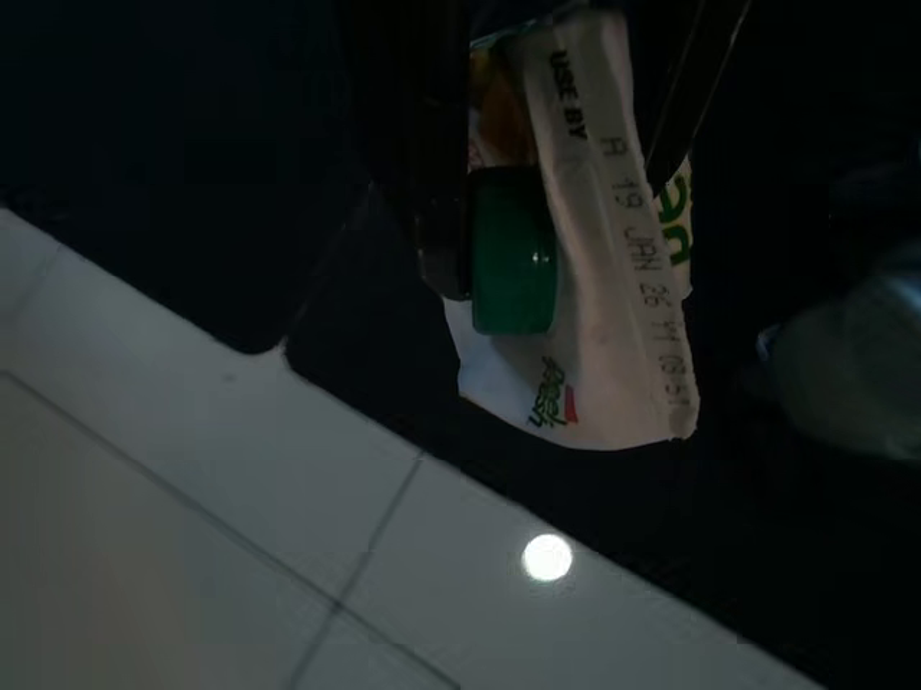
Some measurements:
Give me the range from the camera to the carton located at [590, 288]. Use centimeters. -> 7.5 centimeters.
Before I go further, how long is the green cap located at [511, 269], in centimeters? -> 2.4 centimeters.
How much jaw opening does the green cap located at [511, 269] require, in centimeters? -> 1.2 centimeters.
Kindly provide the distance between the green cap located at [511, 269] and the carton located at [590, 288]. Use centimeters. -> 1.1 centimeters.
